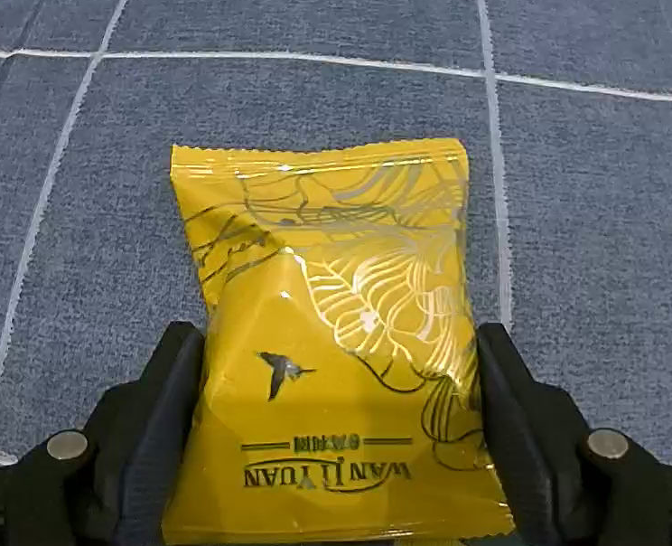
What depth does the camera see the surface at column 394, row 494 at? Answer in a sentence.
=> The estimated depth of the surface at column 394, row 494 from the camera is 103 millimeters.
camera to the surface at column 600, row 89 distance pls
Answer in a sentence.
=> The surface at column 600, row 89 lies at roughly 156 millimeters from the camera.
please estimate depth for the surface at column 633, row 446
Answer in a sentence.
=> In this image, the depth of the surface at column 633, row 446 is roughly 77 millimeters.
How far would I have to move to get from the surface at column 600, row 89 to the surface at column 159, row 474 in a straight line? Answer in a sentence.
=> Between the surface at column 600, row 89 and the surface at column 159, row 474, the distance is 161 millimeters.
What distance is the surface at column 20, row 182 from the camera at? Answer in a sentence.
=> The z-distance from the camera to the surface at column 20, row 182 is 143 millimeters.
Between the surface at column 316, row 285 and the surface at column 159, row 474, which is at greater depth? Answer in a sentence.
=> Between the surface at column 316, row 285 and the surface at column 159, row 474, the more distant from the lens is the surface at column 316, row 285.
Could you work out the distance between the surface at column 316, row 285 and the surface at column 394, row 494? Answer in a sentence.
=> Between the surface at column 316, row 285 and the surface at column 394, row 494, the distance is 45 millimeters.
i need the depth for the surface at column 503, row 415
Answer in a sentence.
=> The z-distance from the camera to the surface at column 503, row 415 is 94 millimeters.
